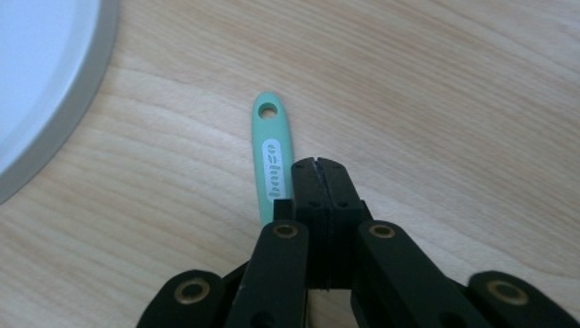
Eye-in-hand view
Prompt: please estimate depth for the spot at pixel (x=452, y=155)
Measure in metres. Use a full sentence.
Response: The camera's distance to the spot at pixel (x=452, y=155) comes out to 0.116 m.

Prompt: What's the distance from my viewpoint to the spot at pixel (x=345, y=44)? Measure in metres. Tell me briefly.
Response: The depth of the spot at pixel (x=345, y=44) is 0.129 m.

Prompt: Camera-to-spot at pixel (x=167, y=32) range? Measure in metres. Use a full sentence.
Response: In this image, the depth of the spot at pixel (x=167, y=32) is roughly 0.136 m.

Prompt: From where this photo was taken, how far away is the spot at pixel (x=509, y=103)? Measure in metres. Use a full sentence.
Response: Relative to the camera, the spot at pixel (x=509, y=103) sits at a depth of 0.119 m.

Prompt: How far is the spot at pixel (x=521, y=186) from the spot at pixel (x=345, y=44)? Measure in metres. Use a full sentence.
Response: The 3D distance between the spot at pixel (x=521, y=186) and the spot at pixel (x=345, y=44) comes to 0.090 m.

